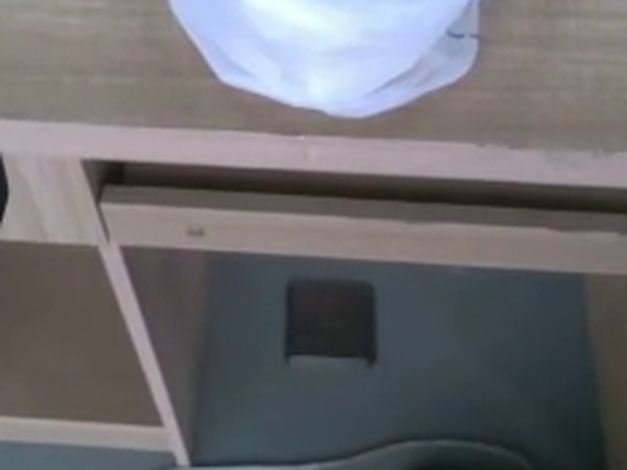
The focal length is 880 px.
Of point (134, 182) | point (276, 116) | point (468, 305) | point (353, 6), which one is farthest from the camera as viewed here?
point (468, 305)

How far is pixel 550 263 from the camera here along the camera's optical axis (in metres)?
0.536

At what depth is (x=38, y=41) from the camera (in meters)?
0.439

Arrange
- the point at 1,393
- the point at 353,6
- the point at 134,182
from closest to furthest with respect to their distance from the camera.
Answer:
1. the point at 353,6
2. the point at 134,182
3. the point at 1,393

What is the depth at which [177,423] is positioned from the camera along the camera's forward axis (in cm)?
89.8

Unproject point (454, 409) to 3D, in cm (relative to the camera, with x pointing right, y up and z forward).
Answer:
(16.6, -21.1, 109.3)

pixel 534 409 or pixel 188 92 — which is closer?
pixel 188 92

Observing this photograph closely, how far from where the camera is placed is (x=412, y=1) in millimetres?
352

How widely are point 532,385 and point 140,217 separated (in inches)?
28.53

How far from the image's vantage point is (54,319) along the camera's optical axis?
0.990 metres

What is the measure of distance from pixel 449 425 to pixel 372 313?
16.8cm

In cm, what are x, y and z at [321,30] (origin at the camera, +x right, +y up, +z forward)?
(0.2, 8.2, 35.8)

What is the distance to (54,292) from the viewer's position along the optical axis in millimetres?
1004

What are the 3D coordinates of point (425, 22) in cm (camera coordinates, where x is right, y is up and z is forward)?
(4.5, 8.8, 37.3)

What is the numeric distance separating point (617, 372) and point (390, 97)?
0.733m

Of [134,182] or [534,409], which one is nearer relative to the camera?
[134,182]

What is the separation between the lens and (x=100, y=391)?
95.5cm

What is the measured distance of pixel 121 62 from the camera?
1.427ft

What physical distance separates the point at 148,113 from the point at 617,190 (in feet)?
0.863

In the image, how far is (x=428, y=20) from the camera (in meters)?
0.372

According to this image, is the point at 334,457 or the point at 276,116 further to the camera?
the point at 334,457

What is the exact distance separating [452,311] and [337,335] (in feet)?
0.497

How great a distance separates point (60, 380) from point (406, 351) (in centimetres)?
42.5
